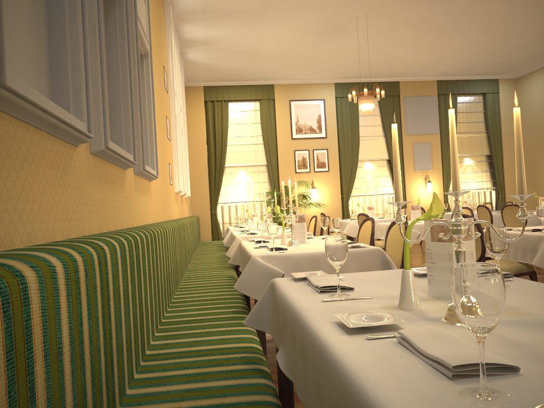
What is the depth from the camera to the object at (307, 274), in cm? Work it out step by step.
Opposite edges: (292, 275), (326, 272)
Actual span parallel to the image plane ~ 16.1 cm
Span in pixels = sqrt((326 - 292)**2 + (275 - 272)**2) = 34 px
Focal length ~ 470 px
Depth = focal length * actual span / span in pixels = 470 * 16.1 / 34 = 222.6 cm
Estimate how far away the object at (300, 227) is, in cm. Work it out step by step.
Opposite edges: (299, 214), (300, 244)
Actual span parallel to the image plane ~ 28.9 cm
Span in pixels = sqrt((300 - 299)**2 + (244 - 214)**2) = 30 px
Depth = focal length * actual span / span in pixels = 470 * 28.9 / 30 = 452.8 cm
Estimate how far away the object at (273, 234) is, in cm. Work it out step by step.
Opposite edges: (275, 223), (272, 252)
Actual span parallel to the image plane ~ 23.4 cm
Span in pixels = sqrt((275 - 272)**2 + (252 - 223)**2) = 29 px
Depth = focal length * actual span / span in pixels = 470 * 23.4 / 29 = 379.2 cm
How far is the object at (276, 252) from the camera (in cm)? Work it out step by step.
Opposite edges: (264, 253), (285, 251)
Actual span parallel to the image plane ~ 16.6 cm
Span in pixels = sqrt((285 - 264)**2 + (253 - 251)**2) = 21 px
Depth = focal length * actual span / span in pixels = 470 * 16.6 / 21 = 371.5 cm
